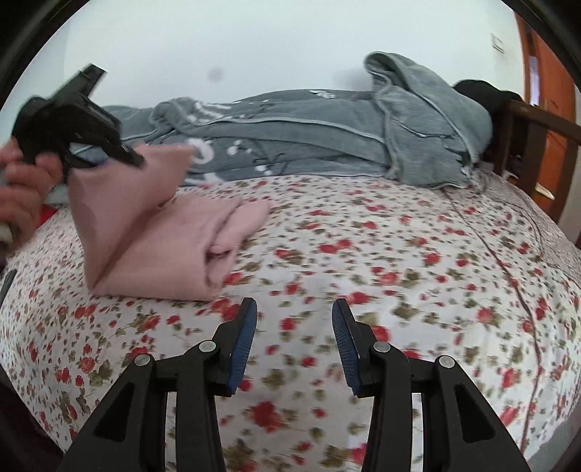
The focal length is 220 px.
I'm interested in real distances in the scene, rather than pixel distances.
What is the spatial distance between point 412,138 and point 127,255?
21.71 inches

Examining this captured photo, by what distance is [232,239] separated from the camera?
0.863ft

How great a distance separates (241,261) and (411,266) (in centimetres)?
18.9

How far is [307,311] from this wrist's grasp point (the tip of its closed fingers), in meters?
0.05

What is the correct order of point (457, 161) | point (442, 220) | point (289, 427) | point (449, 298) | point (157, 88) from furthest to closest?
1. point (157, 88)
2. point (457, 161)
3. point (442, 220)
4. point (449, 298)
5. point (289, 427)

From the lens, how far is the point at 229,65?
582 millimetres

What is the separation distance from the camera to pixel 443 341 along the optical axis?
0.14 metres

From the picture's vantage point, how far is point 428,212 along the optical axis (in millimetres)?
343

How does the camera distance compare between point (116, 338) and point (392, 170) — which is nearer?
point (116, 338)

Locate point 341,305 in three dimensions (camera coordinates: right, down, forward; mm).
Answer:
(23, 29, 108)

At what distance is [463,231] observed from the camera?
0.29 m

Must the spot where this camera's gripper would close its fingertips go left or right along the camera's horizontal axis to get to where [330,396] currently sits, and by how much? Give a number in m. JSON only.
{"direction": "right", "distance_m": 0.022}

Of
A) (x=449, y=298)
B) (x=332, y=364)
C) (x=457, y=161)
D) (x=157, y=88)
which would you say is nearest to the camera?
(x=332, y=364)

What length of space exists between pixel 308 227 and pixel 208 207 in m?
0.18

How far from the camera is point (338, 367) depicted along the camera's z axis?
0.442ft

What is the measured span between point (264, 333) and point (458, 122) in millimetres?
565

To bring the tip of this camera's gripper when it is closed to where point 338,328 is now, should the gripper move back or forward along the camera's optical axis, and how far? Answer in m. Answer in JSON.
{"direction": "back", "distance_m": 0.025}

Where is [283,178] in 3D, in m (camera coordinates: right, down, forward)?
(-0.025, -0.147, 0.465)

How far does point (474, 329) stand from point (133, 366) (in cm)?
23.3

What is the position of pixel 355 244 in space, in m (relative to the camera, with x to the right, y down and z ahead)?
(0.072, -0.003, 0.260)

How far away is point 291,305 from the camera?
18.6 centimetres

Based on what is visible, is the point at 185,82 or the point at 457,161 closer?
the point at 457,161

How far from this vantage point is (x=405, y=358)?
67mm

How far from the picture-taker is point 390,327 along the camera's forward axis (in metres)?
0.16

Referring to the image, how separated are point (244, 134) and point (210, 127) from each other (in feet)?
0.32

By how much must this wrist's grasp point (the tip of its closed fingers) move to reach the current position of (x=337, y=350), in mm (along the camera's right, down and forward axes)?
(29, 36, 15)

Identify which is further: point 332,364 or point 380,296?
point 380,296
